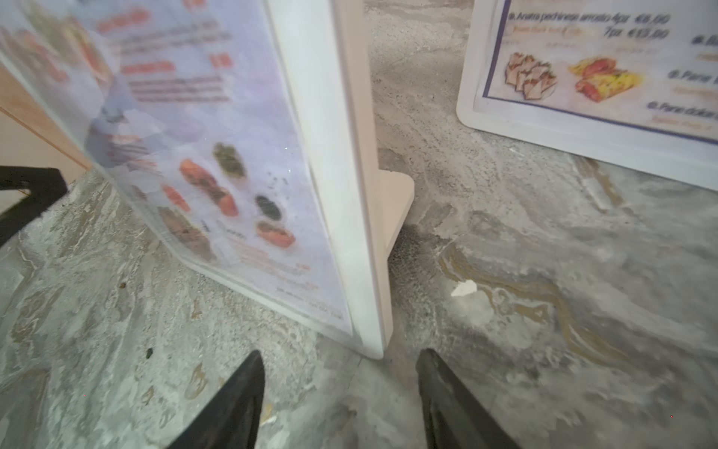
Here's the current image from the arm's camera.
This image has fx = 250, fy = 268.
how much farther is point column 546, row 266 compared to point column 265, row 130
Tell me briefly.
Looks like 5.7 cm.
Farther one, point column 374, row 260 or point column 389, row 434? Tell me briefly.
Point column 389, row 434 sits farther back.
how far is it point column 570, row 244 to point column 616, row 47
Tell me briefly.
Around 8.3 cm.
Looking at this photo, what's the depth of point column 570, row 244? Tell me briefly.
I'd say 12.2 cm.
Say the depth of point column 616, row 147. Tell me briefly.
13.0 cm, roughly.
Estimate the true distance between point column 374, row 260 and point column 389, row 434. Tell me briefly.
About 7.9 cm.
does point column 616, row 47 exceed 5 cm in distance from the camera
Yep
